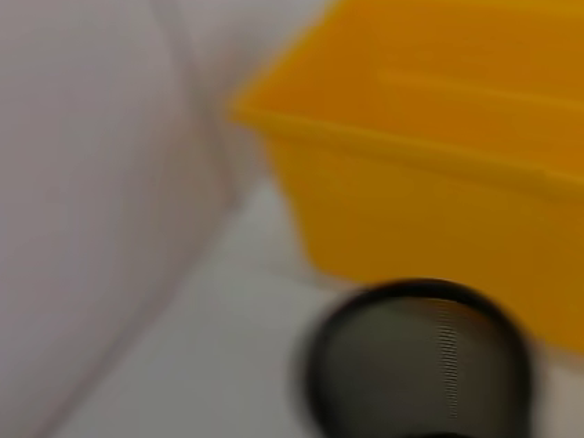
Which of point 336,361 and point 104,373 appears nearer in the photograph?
point 336,361

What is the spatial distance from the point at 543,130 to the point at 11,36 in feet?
0.919

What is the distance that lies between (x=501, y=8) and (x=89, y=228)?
236 millimetres

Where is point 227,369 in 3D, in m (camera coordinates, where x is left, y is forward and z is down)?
(0.033, 0.435, 0.077)

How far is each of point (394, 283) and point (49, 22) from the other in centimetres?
18.5

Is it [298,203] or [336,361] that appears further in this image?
[298,203]

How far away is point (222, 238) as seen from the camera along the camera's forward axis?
507mm

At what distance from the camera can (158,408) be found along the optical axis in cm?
42.6

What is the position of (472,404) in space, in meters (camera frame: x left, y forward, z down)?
(-0.074, 0.345, 0.075)

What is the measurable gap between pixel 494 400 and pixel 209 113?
23.3cm

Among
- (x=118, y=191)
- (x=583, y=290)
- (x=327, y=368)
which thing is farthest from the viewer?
(x=118, y=191)

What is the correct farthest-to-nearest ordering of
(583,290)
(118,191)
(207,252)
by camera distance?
(207,252), (118,191), (583,290)

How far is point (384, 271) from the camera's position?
0.436 metres

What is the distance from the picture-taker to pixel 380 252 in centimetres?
42.4

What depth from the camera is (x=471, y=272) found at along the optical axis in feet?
1.309

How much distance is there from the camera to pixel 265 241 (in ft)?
1.638

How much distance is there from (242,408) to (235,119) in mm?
141

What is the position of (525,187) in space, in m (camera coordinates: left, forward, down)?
(-0.094, 0.336, -0.013)

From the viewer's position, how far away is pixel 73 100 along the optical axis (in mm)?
384

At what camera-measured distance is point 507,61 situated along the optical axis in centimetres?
44.7

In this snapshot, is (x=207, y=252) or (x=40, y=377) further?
(x=207, y=252)

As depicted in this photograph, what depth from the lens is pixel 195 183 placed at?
0.477 meters

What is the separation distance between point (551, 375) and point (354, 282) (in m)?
0.114
